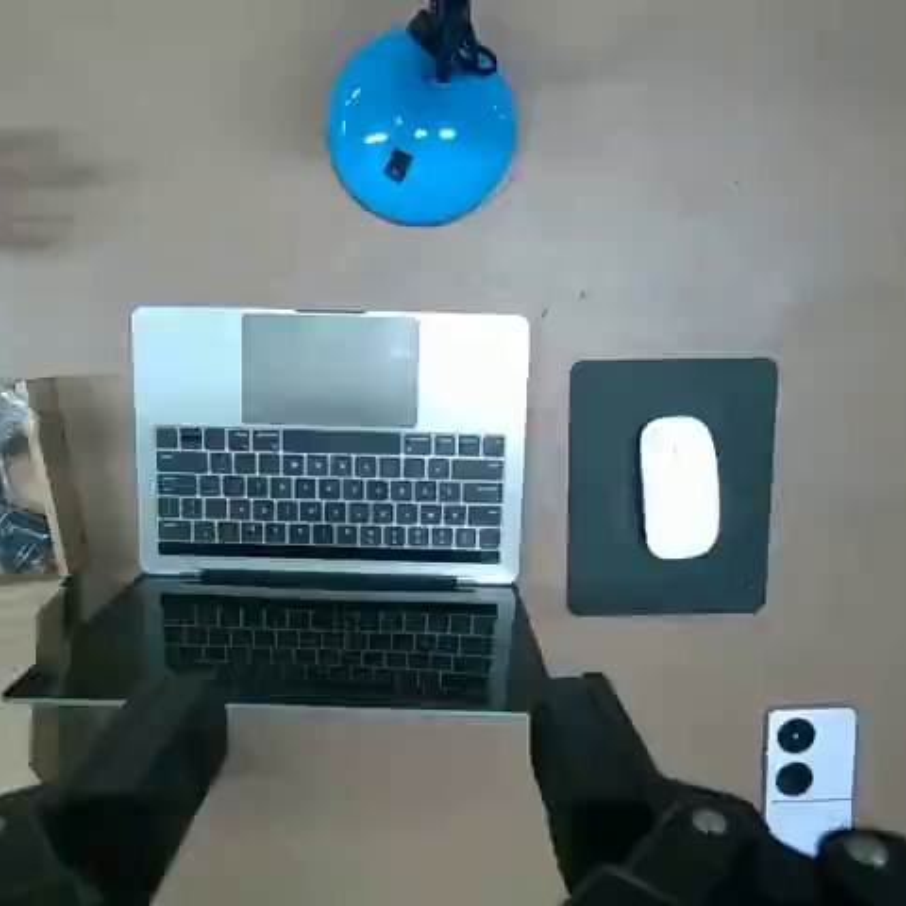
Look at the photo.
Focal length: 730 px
Can you tell how far the laptop at [333, 472] is from the camera in cm?
About 57.5 centimetres.
Can you tell how far the mouse at [682, 486] is from the camera in cm?
About 55.6 centimetres.
Can you tell how far the lamp at [421, 134] is from the camera in cm?
About 53.7 centimetres.
Length of the mouse at [682, 486] (longest side) in cm?
About 11.1 centimetres.
how wide is the mouse at [682, 486], more than 3.7 centimetres? (Y/N)
Y.
